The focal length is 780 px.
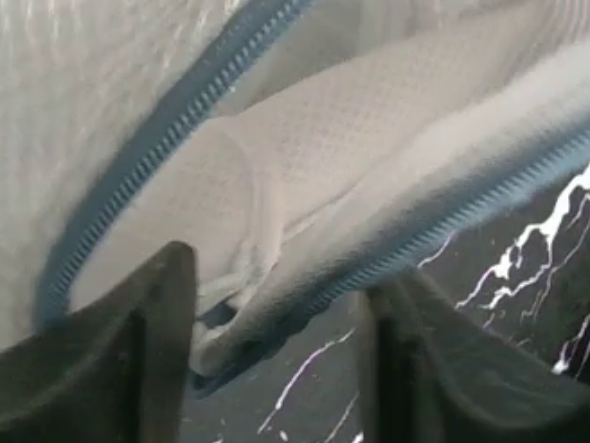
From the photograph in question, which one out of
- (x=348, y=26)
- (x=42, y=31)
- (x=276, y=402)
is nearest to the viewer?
(x=42, y=31)

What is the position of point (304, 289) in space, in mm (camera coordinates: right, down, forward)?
(2, 10, 125)

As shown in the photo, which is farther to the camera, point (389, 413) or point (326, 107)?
point (326, 107)

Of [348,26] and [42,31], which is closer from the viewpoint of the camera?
[42,31]

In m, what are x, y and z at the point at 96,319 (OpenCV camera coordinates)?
(-0.025, 0.012, 0.101)

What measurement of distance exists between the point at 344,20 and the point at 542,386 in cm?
11.7

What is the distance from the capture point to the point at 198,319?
14.0cm

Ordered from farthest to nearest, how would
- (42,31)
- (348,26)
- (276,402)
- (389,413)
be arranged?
(276,402) → (348,26) → (42,31) → (389,413)

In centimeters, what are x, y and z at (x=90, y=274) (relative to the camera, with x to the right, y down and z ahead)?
(-3.8, 1.0, 14.9)

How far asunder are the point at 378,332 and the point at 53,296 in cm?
6.7

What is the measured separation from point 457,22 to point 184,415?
0.15 meters

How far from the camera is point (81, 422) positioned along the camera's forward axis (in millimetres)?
76

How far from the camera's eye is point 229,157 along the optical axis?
15.6 cm

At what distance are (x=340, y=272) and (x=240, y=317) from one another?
0.02 meters

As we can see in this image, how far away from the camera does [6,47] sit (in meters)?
0.15

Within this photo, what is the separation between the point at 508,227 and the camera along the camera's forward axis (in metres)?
0.31

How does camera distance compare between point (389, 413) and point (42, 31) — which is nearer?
point (389, 413)

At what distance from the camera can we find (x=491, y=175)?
0.11 m

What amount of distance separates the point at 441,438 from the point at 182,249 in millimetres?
77

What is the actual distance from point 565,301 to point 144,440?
27.3cm

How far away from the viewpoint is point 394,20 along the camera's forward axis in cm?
17.5

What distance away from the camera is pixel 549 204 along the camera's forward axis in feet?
1.05

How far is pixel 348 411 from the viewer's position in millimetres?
290
